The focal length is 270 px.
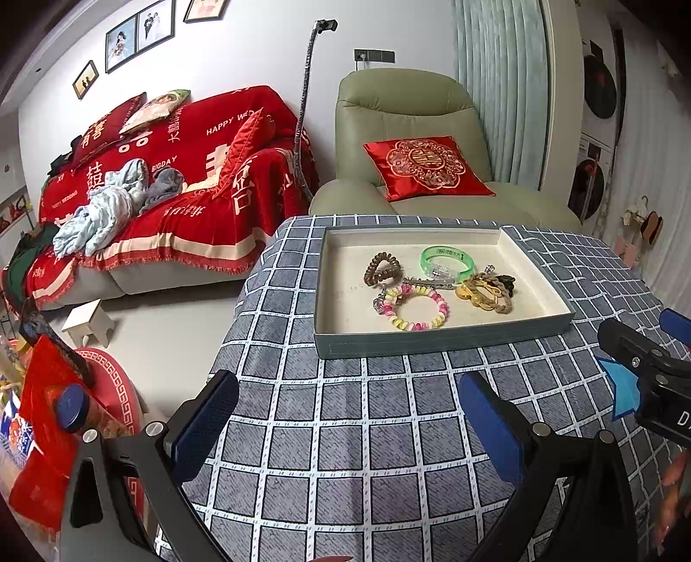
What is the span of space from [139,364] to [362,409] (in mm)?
1167

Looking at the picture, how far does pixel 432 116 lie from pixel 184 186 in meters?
1.320

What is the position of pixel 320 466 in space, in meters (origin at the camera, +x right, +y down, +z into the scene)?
(-0.021, 0.125, 0.166)

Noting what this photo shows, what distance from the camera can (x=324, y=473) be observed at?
16.2 centimetres

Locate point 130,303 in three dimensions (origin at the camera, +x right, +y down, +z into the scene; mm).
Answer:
(-1266, 43, 1167)

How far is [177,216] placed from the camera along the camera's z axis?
33.67 inches

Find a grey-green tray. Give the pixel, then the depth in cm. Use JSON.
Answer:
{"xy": [436, 339], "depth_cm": 22.7}

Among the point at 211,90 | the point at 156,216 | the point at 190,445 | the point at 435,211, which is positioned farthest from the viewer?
the point at 211,90

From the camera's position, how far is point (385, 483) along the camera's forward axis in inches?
6.01

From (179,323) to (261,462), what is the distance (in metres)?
1.139

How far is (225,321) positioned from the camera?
3.472ft

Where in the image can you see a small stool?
(88, 322)

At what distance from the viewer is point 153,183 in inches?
41.40

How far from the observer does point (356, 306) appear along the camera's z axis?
0.292 m

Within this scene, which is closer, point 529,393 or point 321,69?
point 529,393

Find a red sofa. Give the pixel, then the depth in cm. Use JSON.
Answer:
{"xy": [188, 157], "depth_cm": 115.0}

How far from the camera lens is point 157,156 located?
43.50 inches

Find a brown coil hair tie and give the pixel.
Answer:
(381,268)

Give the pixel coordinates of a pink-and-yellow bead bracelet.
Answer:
(414, 306)

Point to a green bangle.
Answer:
(447,261)

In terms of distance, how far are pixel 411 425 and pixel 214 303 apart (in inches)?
46.29

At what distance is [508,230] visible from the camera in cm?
43.6

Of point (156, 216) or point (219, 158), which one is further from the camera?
point (219, 158)
